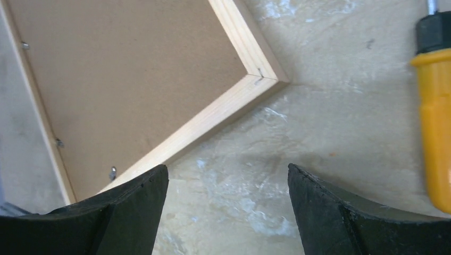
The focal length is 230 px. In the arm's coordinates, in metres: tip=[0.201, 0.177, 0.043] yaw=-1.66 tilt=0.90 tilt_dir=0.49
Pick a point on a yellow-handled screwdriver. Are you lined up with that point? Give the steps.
Yellow-handled screwdriver: at (431, 61)
Spot straight below the gripper: (248, 163)
Gap right in the image ≈ 0.098 m
Gap up in the image ≈ 0.061 m
Image right, in the arm's axes = (cos(yaw), sin(yaw)) = (cos(-1.66), sin(-1.66)) = (-0.089, -0.996)
Image up, in the arm's axes = (-sin(yaw), cos(yaw)) = (0.996, -0.089)
Move = gap right × image right + gap up × image up = 0.098 × (-0.089, -0.996) + 0.061 × (0.996, -0.089) = (0.052, -0.103) m
New position = tip + move = (0.201, 0.177) + (0.052, -0.103) = (0.253, 0.074) m
Distance to move = √(0.052² + (-0.103)²) = 0.115 m
Lined up (within 0.02 m)? 0.115 ≥ 0.02, so no
